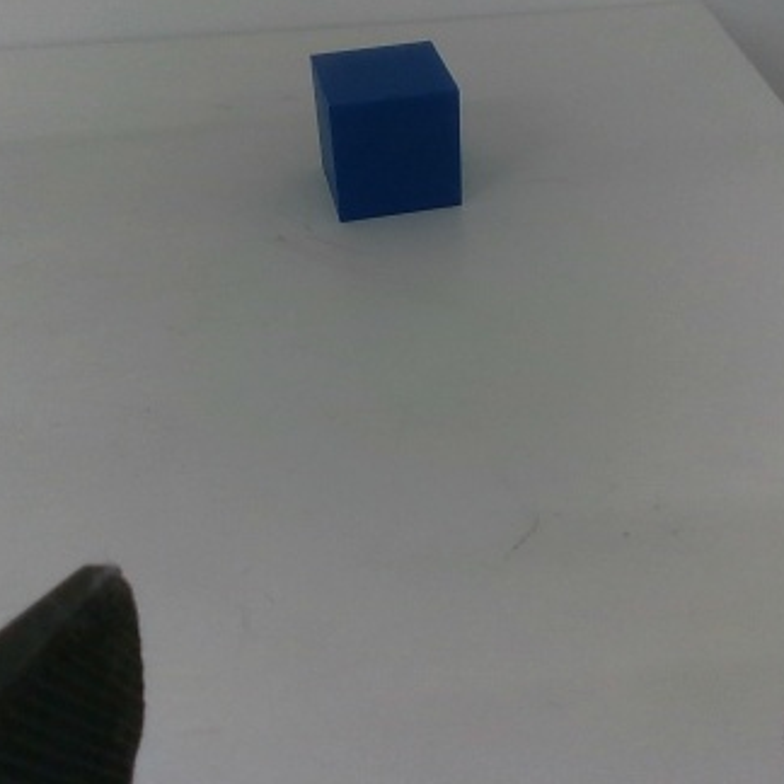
Q: Report the distance the blue cube at column 388, row 129 lies ahead of the fingertips along the gripper's heading.
Options: 0.328 m | 0.169 m
A: 0.328 m
Q: Estimate the sideways and vertical offset of the blue cube at column 388, row 129 from the gripper's line of sight.
A: Left: 0.018 m, up: 0.003 m
